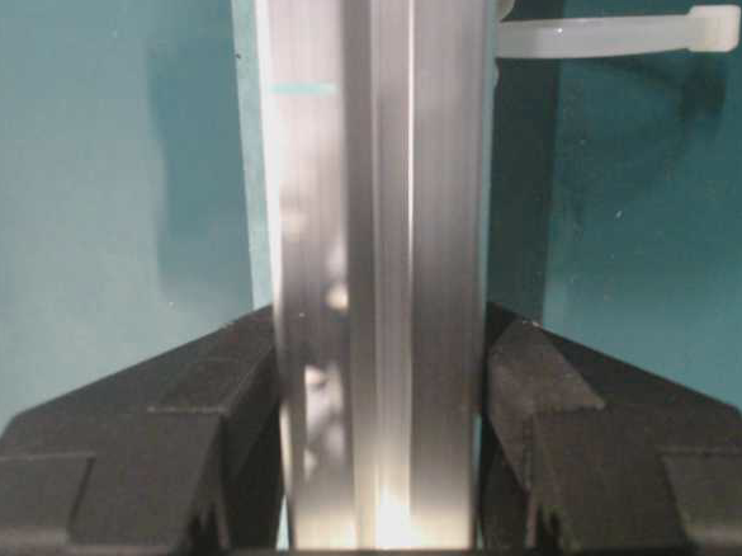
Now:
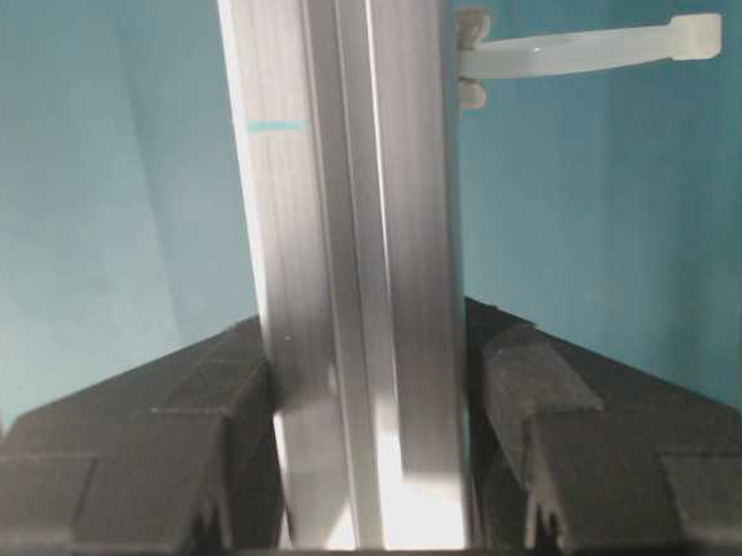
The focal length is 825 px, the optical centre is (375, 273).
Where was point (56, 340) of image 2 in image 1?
out of view
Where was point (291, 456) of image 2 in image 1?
moved
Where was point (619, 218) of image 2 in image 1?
out of view
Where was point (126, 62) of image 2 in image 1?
out of view
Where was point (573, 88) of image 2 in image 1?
[693, 317]
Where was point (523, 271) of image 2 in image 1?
out of view
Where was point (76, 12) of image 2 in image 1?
out of view
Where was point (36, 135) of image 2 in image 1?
out of view
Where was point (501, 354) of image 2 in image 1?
on the gripper
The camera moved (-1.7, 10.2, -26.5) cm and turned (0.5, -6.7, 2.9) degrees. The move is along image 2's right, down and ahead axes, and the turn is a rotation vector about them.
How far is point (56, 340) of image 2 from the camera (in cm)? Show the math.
Same point in image 1: out of view, so can't triangulate
Depth by eye ≈ 52.3 cm
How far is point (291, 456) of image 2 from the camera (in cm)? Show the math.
Same point in image 1: it moved, so can't triangulate
Depth by eye ≈ 12.2 cm
